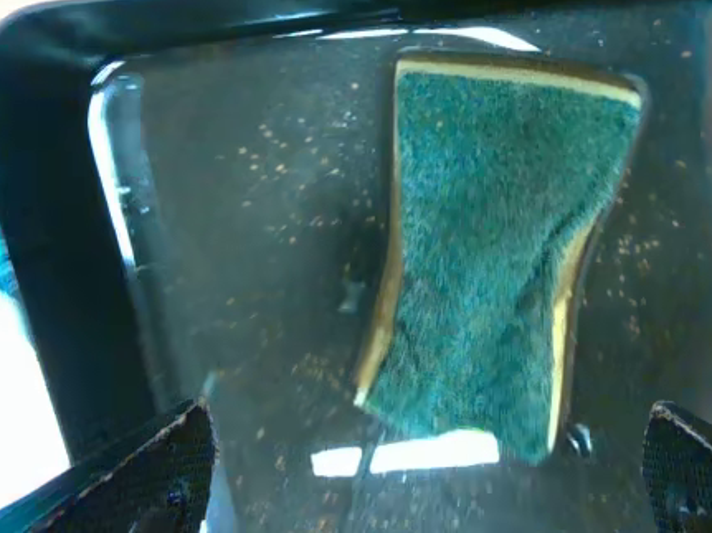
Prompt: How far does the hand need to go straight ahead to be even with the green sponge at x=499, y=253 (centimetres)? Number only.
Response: 3.9

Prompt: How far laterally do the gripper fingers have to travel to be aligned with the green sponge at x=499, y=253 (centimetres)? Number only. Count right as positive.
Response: 1.7

